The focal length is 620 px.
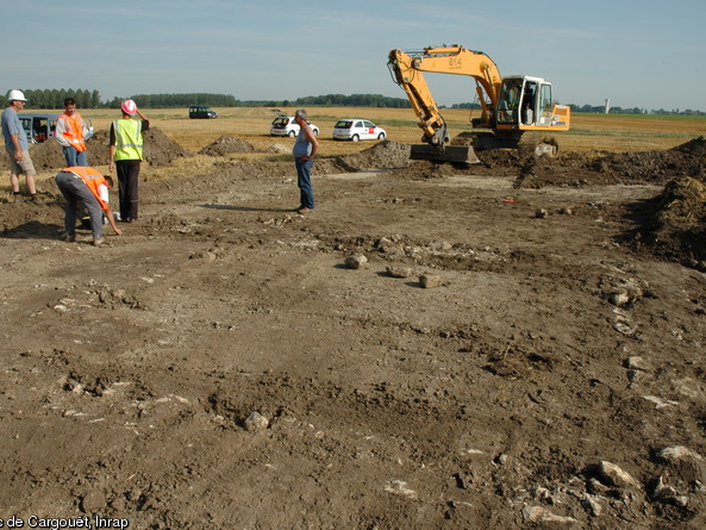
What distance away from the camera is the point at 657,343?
19.0 feet

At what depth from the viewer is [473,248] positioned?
9075 mm

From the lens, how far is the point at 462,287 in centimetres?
725

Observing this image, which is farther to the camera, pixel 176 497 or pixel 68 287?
pixel 68 287

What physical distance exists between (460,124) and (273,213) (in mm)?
47542

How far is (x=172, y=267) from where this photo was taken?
7637 mm

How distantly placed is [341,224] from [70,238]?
4.16 metres

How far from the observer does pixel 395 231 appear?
10.1 metres

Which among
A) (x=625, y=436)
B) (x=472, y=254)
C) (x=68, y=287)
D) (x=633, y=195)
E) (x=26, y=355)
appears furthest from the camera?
(x=633, y=195)

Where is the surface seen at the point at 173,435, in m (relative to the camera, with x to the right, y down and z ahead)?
(-1.16, 1.09, 3.99)

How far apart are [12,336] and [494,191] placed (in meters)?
11.8

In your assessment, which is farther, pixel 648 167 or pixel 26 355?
pixel 648 167

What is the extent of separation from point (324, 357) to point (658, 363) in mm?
2876

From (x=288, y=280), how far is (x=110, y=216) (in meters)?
3.16

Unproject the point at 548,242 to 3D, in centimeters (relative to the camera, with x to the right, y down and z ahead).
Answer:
(301, -35, 962)

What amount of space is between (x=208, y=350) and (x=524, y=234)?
6476mm

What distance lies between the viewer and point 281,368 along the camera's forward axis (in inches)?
197

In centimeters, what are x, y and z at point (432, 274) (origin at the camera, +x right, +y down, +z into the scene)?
(99, 12, 769)

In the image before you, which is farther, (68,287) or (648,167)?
(648,167)

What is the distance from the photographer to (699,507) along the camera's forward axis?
354 cm

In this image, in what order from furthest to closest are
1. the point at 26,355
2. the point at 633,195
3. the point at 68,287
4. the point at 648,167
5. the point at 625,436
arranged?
the point at 648,167 > the point at 633,195 > the point at 68,287 > the point at 26,355 > the point at 625,436

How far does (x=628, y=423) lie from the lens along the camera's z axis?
439 cm

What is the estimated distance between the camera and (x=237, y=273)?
754cm
